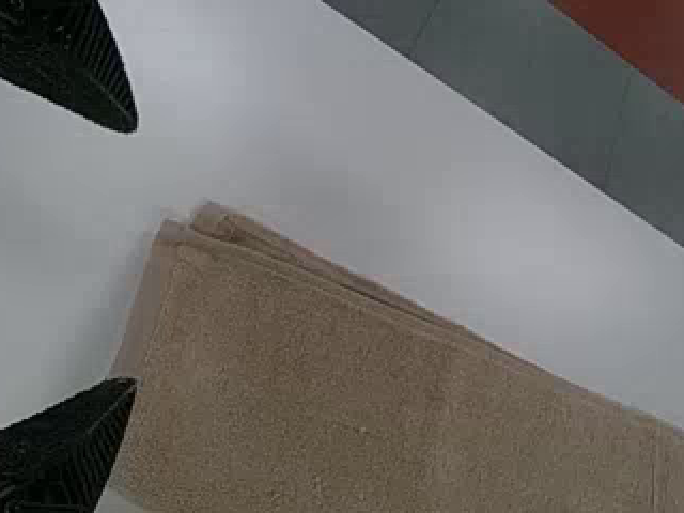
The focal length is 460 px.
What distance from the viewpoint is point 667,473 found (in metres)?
0.382

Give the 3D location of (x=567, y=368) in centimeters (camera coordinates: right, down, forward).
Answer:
(17.9, 8.9, 37.4)

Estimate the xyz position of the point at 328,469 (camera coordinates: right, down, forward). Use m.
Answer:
(-0.009, 0.133, 0.289)

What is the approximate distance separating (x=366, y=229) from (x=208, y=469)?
0.618 ft

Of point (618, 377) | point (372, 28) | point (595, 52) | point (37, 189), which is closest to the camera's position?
point (37, 189)

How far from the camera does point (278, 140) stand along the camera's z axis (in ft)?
1.101

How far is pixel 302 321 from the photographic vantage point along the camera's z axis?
0.305 metres

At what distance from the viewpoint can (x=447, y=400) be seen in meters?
0.327

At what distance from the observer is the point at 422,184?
370 mm

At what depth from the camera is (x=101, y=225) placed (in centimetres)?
27.7

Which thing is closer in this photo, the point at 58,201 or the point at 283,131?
the point at 58,201

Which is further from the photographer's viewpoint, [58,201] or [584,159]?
[584,159]

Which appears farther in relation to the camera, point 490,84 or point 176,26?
point 490,84

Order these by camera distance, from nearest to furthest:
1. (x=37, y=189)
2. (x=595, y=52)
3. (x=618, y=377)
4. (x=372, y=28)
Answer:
(x=37, y=189)
(x=618, y=377)
(x=372, y=28)
(x=595, y=52)

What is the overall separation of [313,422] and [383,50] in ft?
0.994

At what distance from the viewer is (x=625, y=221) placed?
17.46 inches

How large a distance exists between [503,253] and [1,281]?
1.141 ft

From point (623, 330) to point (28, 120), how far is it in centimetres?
47.8

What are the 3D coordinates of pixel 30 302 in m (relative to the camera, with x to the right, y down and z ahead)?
(-0.176, 0.026, 0.253)

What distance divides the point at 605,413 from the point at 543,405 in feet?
0.208

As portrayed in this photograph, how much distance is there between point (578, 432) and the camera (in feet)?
1.171

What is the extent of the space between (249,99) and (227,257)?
0.122m

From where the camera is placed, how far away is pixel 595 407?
37.1cm
